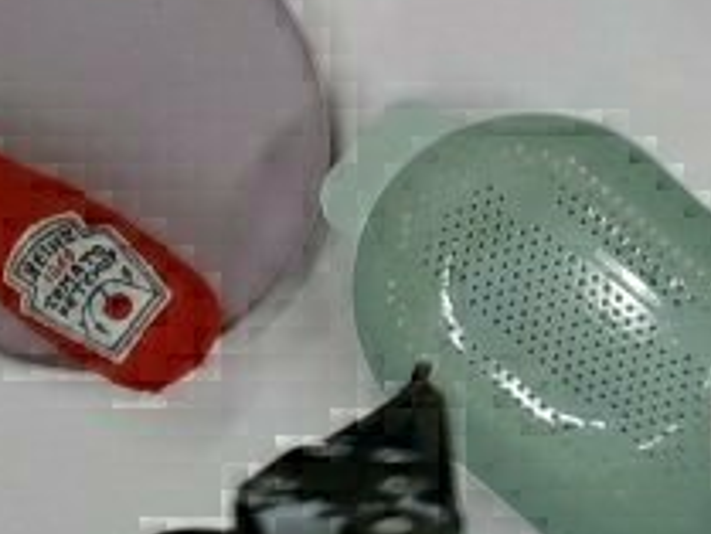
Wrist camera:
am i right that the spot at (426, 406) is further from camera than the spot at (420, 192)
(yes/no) no
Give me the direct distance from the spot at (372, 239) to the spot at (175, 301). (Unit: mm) 99
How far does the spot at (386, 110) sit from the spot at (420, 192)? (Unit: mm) 55
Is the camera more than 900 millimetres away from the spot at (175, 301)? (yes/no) no
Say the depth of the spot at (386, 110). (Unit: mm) 540
